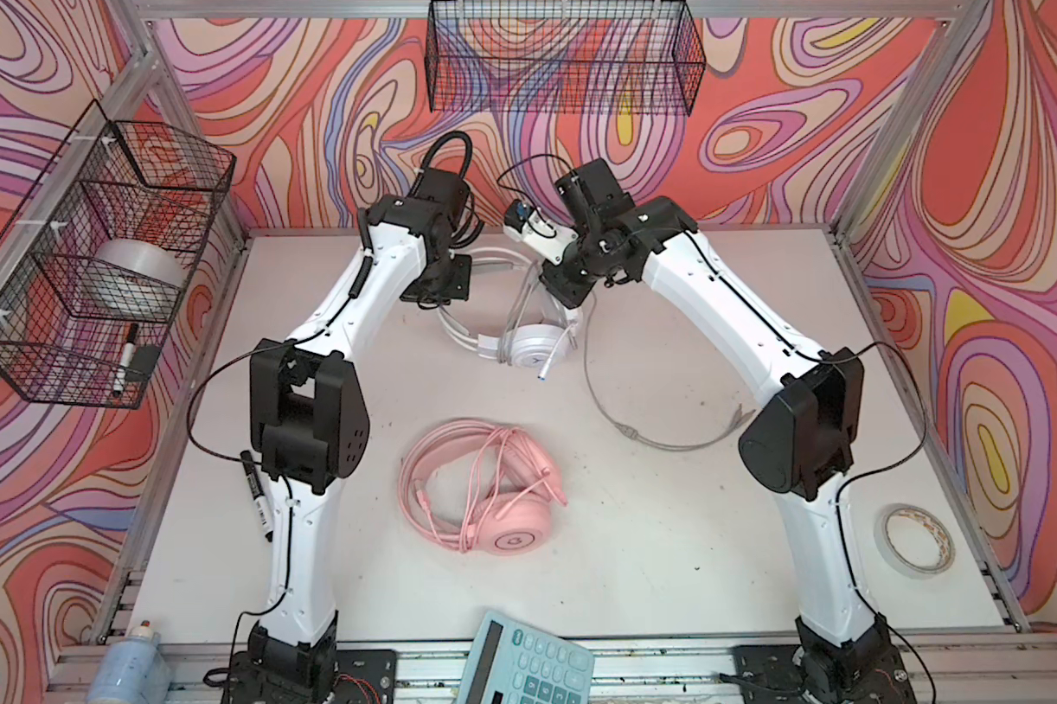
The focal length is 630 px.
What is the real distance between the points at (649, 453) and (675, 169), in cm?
54.4
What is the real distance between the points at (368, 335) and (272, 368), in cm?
9.5
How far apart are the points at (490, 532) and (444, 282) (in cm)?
32.1
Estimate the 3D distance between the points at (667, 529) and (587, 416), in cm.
20.0
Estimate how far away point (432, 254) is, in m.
0.72
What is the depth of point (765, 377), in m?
0.56
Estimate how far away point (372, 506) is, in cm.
88.9
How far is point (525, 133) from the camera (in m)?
1.13
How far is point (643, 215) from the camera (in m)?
0.65
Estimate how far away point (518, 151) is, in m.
1.16
